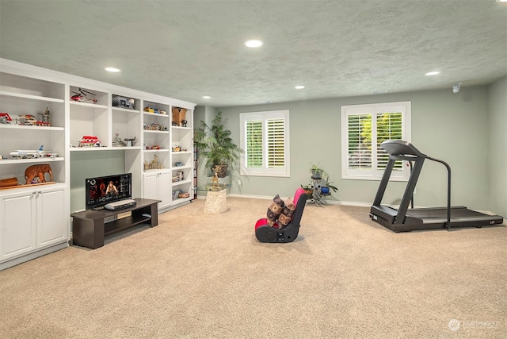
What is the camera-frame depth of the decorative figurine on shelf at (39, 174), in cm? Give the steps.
Edge pixels: (24, 173), (52, 173)
True size parallel to the image plane ≈ 38.5 cm
Size in the image = 52 - 24 = 28 px
Focal length ≈ 280 px
Depth = focal length × true size / size in the image = 280 × 38.5 / 28 = 385.0 cm
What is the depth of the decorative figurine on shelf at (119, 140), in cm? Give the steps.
Edge pixels: (117, 132), (117, 146)
True size parallel to the image plane ≈ 27.2 cm
Size in the image = 146 - 132 = 14 px
Depth = focal length × true size / size in the image = 280 × 27.2 / 14 = 544.0 cm
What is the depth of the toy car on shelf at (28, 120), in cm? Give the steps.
Edge pixels: (17, 119), (37, 120)
True size parallel to the image plane ≈ 26.2 cm
Size in the image = √((37 - 17)² + (120 - 119)²) = 20 px
Depth = focal length × true size / size in the image = 280 × 26.2 / 20 = 366.8 cm
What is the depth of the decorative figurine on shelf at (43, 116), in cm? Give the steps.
Edge pixels: (46, 106), (46, 126)
True size parallel to the image plane ≈ 28.1 cm
Size in the image = 126 - 106 = 20 px
Depth = focal length × true size / size in the image = 280 × 28.1 / 20 = 393.4 cm
